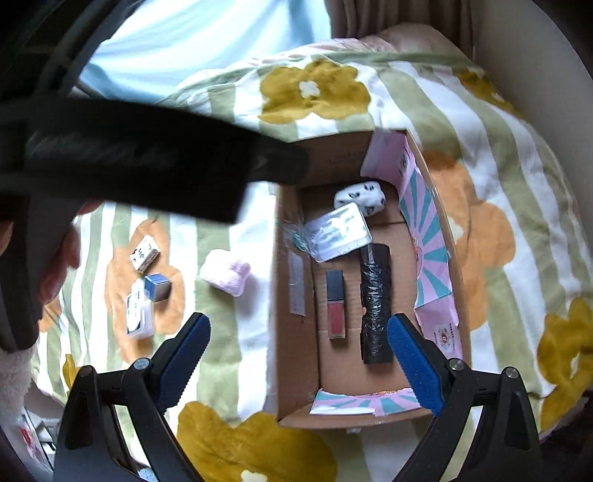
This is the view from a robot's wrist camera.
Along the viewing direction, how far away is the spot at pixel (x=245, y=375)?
0.270 meters
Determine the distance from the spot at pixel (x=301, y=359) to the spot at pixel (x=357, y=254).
0.157 meters
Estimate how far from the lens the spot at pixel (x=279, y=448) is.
0.199 meters
